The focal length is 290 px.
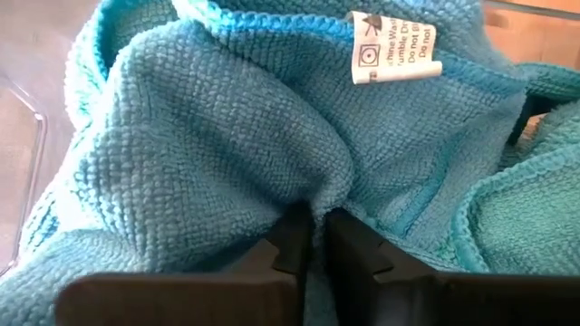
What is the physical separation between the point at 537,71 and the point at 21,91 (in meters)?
0.261

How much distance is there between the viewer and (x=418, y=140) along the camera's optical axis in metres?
0.100

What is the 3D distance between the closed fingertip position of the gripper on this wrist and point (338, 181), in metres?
0.021

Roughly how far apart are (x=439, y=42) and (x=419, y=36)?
0.011 meters

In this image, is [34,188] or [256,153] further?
[34,188]

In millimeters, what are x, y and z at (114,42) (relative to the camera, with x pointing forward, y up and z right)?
(93, 40, -57)

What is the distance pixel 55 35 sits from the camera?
16.9cm

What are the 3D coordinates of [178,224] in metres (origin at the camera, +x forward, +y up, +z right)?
(0.076, -0.015, -0.030)

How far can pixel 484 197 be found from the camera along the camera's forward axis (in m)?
0.105

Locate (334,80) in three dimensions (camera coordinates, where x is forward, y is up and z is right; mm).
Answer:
(93, 27, 13)

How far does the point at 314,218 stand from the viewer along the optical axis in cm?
9.7

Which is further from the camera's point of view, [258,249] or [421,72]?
[421,72]

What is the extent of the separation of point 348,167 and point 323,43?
0.039 metres

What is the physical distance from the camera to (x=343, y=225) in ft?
0.269

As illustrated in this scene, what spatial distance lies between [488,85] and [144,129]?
0.106m

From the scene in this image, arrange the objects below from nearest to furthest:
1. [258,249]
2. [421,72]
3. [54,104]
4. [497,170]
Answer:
1. [258,249]
2. [421,72]
3. [497,170]
4. [54,104]

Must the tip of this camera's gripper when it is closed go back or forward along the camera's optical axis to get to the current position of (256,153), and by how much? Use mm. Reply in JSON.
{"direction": "back", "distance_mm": 20}

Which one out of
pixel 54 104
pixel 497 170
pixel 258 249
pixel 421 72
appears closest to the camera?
pixel 258 249

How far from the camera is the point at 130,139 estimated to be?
7.3cm

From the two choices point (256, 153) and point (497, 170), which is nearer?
point (256, 153)

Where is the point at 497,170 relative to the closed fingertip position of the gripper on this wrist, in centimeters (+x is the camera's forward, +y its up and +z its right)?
(0.2, 1.7, 6.9)

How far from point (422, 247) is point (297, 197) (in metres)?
0.048

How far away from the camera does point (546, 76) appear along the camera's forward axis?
11.2 cm

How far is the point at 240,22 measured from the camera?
0.078m

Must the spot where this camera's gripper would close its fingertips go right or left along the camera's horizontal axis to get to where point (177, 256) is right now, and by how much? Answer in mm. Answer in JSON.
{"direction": "left", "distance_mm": 40}

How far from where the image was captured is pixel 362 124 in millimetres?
98

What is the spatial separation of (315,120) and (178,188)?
45 mm
